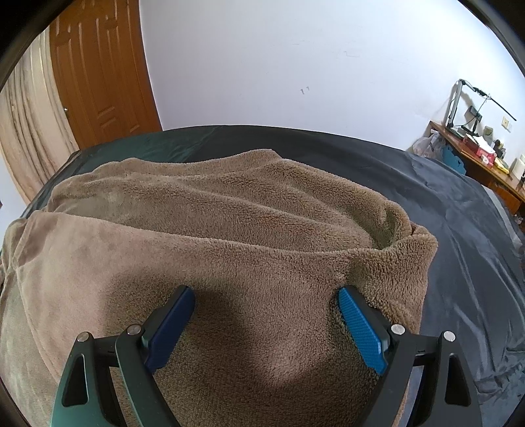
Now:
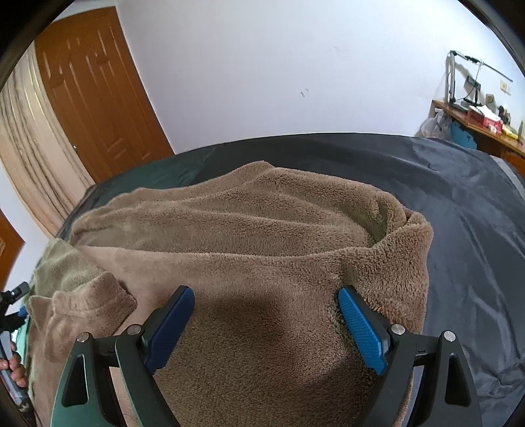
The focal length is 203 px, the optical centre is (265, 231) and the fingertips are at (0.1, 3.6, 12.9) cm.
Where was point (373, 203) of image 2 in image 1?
[382, 210]
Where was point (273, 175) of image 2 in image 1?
[282, 166]
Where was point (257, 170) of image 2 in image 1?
[264, 158]
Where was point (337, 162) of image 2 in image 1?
[341, 164]
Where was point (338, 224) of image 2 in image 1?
[345, 226]
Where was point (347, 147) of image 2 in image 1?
[350, 152]
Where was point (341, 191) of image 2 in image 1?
[350, 194]
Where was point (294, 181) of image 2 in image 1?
[304, 175]
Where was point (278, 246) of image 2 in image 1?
[283, 240]
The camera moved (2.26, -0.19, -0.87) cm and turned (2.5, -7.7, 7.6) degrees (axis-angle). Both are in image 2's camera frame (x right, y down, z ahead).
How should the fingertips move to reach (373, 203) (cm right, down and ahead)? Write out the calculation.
In image 1: (382, 210)
Lens distortion: large, but it has little effect on this depth
With the camera's turn undone = (382, 210) rotated by (-2.5, 7.7, -7.6) degrees = (417, 199)
Shift in x = 417 - 373 = 44 px
Pixels from centre = 417 - 265 = 152 px
Depth = (focal length * move right - pixels from centre * move ahead) / shift = (203 * 2.26 - 152 * (-0.87)) / 44 = (458.78 - (-132.24)) / 44 = 591.02 / 44 = 13.4 cm
Right of the camera ≈ 8.0 cm
Down from the camera ≈ -2.0 cm
Offset = (right, down, depth) - fingertips = (8.0, -2.0, 13.4) - (0.1, 3.6, 12.9) = (7.9, -5.6, 0.5) cm
Between the fingers? no
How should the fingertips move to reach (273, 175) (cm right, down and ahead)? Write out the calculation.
In image 1: (282, 166)
Lens distortion: small
With the camera's turn undone = (282, 166) rotated by (-2.5, 7.7, -7.6) degrees = (301, 171)
Shift in x = 301 - 273 = 28 px
Pixels from centre = 301 - 265 = 36 px
Depth = (focal length * move right - pixels from centre * move ahead) / shift = (203 * 2.26 - 36 * (-0.87)) / 28 = (458.78 - (-31.32)) / 28 = 490.1 / 28 = 17.5 cm
Right of the camera = (x - centre x) * depth / focal length = (273 - 265) * 17.5 / 203 = 0.7 cm
Down from the camera = (y - centre y) * depth / focal length = (175 - 231) * 17.5 / 203 = -4.8 cm
Offset = (right, down, depth) - fingertips = (0.7, -4.8, 17.5) - (0.1, 3.6, 12.9) = (0.6, -8.4, 4.6) cm
Between the fingers? no
